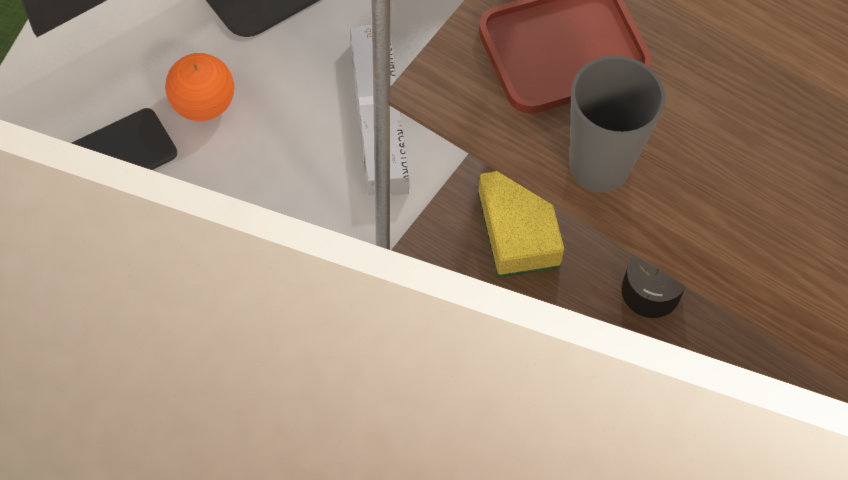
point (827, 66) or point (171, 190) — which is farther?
point (171, 190)

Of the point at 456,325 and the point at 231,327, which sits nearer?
the point at 456,325

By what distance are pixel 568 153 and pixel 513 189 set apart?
28.8 centimetres

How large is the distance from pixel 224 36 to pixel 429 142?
26.2 centimetres

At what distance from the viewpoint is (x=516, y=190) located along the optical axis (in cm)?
144.3

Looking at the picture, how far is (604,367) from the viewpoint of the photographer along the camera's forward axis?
871 mm

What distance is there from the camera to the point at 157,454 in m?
1.424

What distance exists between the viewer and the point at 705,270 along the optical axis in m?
1.112

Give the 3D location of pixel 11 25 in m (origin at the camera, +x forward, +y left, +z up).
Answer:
(2.693, 0.777, 0.404)

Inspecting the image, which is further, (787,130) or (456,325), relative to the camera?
(787,130)

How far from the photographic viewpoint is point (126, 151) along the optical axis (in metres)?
1.498

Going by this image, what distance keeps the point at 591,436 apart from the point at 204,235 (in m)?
0.295

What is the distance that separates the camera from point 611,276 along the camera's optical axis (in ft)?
4.747

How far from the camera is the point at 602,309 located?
143.0 cm

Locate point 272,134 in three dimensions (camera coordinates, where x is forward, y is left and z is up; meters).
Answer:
(1.521, 0.161, 0.112)

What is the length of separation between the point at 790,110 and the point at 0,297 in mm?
667

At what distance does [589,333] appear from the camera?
0.860 metres

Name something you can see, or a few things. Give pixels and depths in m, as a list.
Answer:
- sponge (519,227): 1.424 m
- cup (612,107): 1.123 m
